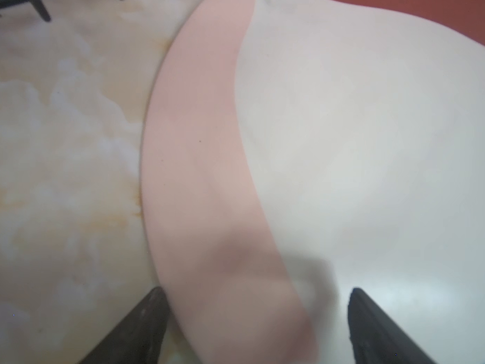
how far forward along the gripper's axis is the plate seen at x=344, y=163 relative to the finger tips
1) 0.05 m 2) 0.09 m
1) 0.05 m
how much to move the arm left or right and up or down so it lines up with the plate
1) right 0.05 m / down 0.04 m 2) left 0.05 m / down 0.04 m 3) left 0.05 m / up 0.04 m 4) right 0.05 m / up 0.04 m
4) right 0.05 m / up 0.04 m
